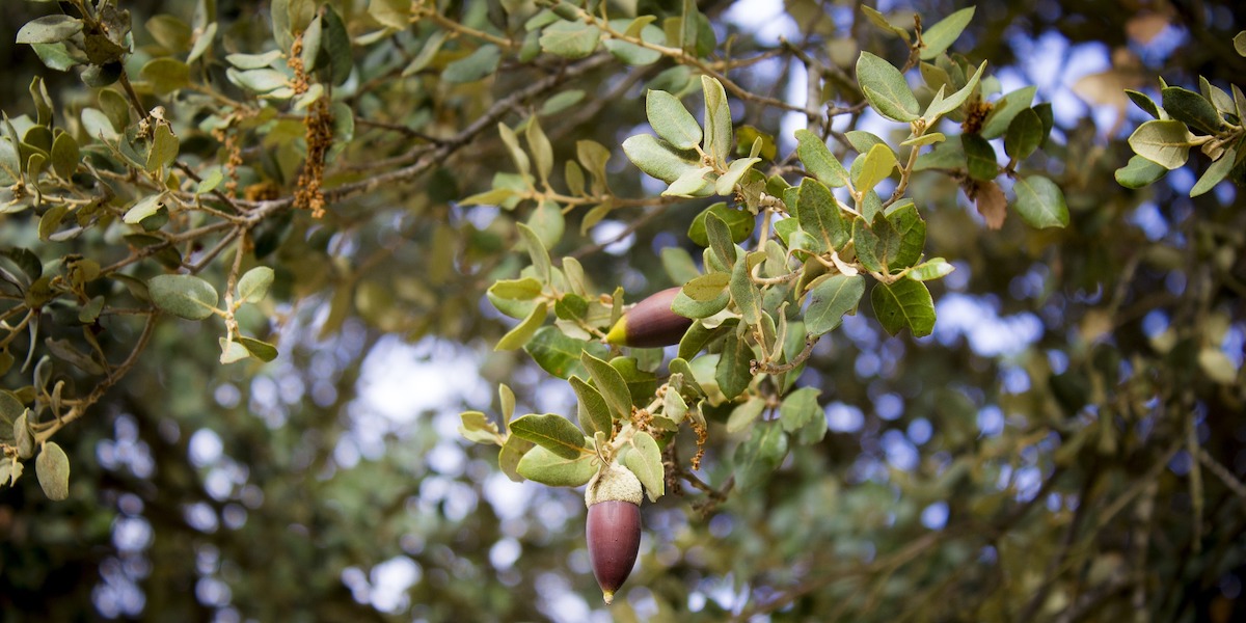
Operator: Along the viewing direction, how far away is the gray-green leaf located at (549, 434) in centimetres? Leave out the unit.
Robot: 38.4
Operator: Along the viewing direction, how far away is the green leaf located at (716, 120) in centimetres? Leave out the unit.
Robot: 38.4
Operator: Along the viewing direction, how far away is the acorn located at (613, 525) in centimetres? Leave out the unit.
Robot: 37.6
Operator: Along the viewing direction, how far away is the point at (1173, 130) in centimetres? Leave out the unit.
Robot: 40.2
Operator: Along the viewing direction, how far away is the point at (827, 280) in centimetres? Leave out the unit.
Robot: 37.8
Operator: Along the viewing direction, how far away is the point at (558, 5) in centimetres? Leave out the unit.
Robot: 48.1
